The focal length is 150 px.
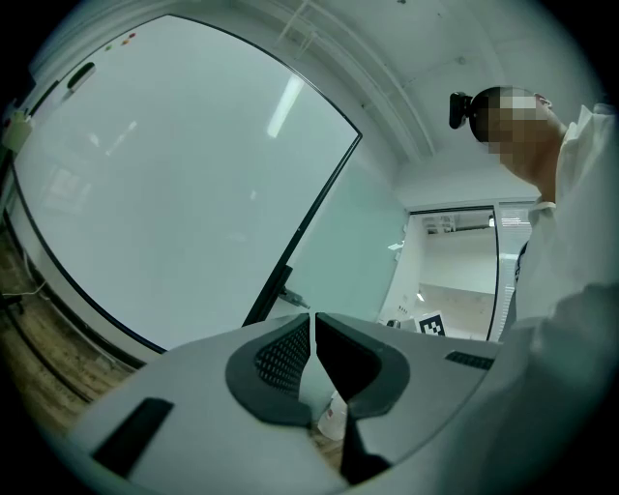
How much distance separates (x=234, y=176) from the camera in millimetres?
277

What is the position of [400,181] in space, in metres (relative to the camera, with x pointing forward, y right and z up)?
(1.739, 1.235, 0.896)

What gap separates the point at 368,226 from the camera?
1242 millimetres

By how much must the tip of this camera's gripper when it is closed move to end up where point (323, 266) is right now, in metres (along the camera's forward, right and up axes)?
(0.951, 0.081, -0.096)

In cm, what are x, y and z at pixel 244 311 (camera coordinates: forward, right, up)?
(29.3, -14.9, -14.7)

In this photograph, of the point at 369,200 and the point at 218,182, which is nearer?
the point at 218,182

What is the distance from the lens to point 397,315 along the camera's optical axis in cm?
201.2

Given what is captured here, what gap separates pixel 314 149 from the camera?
378 mm

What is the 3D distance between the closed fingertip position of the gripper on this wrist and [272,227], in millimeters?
254

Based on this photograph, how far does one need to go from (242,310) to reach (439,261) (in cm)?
351.2

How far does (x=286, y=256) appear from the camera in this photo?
1.132 feet

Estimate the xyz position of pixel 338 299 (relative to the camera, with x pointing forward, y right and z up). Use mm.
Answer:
(1107, 219, -422)

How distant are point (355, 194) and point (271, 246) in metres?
1.101

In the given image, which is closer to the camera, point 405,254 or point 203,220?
point 203,220

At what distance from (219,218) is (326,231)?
2.856ft

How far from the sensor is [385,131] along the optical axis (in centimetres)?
169.3

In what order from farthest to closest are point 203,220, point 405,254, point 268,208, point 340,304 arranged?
point 405,254 > point 340,304 > point 268,208 > point 203,220

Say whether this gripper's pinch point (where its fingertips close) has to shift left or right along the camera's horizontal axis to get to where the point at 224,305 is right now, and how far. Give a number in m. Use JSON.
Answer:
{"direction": "left", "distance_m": 0.192}

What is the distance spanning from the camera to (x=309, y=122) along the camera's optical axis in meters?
0.368

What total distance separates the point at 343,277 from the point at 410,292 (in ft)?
6.594

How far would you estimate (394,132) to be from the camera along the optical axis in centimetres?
152.8

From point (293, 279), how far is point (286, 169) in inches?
29.90

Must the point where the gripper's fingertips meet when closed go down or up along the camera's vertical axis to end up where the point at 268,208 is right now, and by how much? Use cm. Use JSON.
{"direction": "up", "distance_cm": 13.9}

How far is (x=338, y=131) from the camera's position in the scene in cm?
42.3

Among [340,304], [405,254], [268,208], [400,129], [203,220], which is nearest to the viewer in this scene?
[203,220]

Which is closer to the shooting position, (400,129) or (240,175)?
(240,175)

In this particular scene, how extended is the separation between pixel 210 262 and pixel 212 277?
3.2 centimetres
